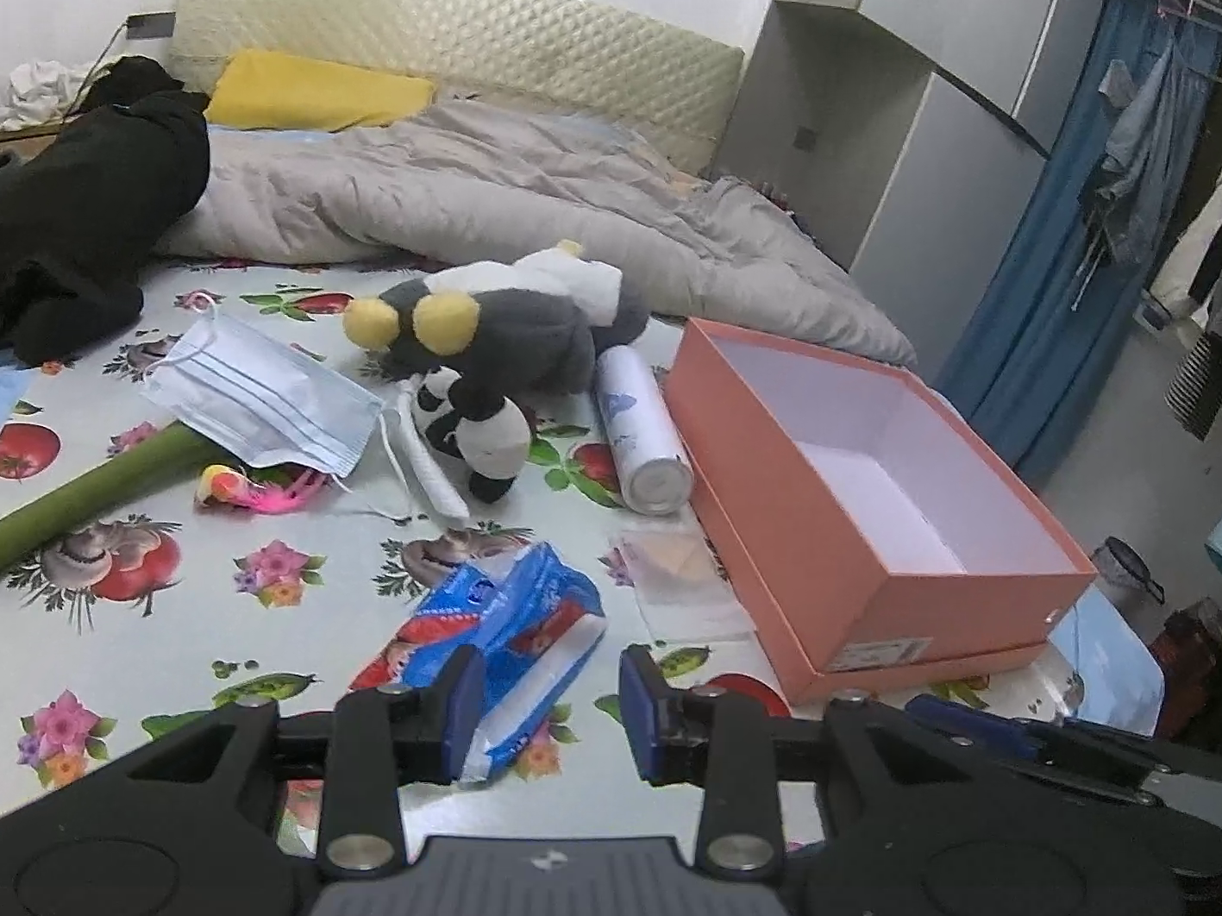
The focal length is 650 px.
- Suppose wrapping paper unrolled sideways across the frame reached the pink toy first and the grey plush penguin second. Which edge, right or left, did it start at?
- left
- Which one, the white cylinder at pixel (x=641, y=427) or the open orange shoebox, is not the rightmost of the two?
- the white cylinder
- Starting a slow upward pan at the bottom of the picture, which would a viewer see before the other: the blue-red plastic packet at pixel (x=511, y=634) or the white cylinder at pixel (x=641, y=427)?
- the blue-red plastic packet
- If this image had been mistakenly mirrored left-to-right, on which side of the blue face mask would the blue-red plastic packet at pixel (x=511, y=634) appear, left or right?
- left
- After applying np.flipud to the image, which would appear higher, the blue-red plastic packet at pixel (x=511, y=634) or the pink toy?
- the blue-red plastic packet
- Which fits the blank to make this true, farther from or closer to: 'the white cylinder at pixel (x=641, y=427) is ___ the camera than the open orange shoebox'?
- farther from
